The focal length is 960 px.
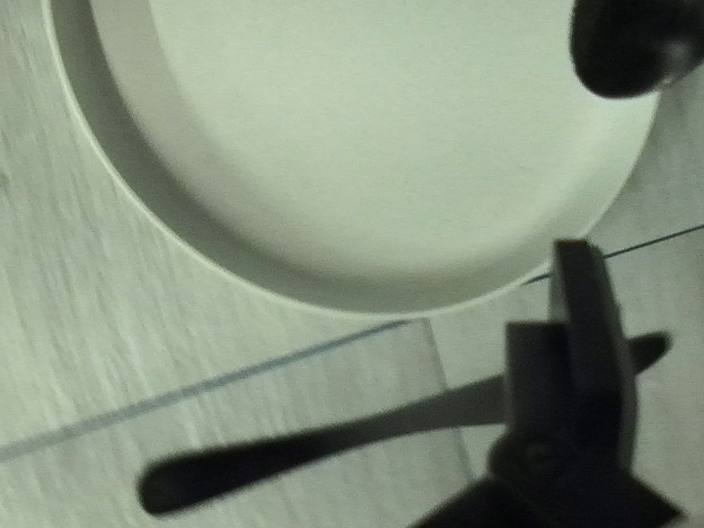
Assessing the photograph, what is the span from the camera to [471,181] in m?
0.42

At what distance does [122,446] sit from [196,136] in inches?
4.91

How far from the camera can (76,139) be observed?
38.4 centimetres

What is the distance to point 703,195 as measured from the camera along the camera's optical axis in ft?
1.47

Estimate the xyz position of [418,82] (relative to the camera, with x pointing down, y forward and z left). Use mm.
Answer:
(-78, 412, -29)

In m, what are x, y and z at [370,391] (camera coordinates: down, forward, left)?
(0.055, 0.412, -0.009)

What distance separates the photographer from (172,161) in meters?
0.39

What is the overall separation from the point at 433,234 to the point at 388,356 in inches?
2.18

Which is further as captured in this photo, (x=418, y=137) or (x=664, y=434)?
(x=664, y=434)

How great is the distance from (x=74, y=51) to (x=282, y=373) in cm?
14.6

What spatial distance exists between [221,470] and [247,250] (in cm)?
9.0

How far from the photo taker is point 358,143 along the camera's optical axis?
16.01 inches

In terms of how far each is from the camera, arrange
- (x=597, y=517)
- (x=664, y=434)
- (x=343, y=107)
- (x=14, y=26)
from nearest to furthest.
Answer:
1. (x=597, y=517)
2. (x=14, y=26)
3. (x=343, y=107)
4. (x=664, y=434)

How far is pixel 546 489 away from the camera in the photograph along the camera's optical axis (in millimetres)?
102

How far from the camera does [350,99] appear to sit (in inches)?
15.97

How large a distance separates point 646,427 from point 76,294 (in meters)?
0.26

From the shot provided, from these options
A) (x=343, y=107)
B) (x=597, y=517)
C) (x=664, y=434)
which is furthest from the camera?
(x=664, y=434)

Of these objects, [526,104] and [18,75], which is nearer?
[18,75]

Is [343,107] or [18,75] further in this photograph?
[343,107]

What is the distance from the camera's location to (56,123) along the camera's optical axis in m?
0.38

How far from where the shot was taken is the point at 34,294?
382mm

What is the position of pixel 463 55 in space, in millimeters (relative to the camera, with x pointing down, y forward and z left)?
(-91, 416, -49)

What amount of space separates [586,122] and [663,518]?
0.35m
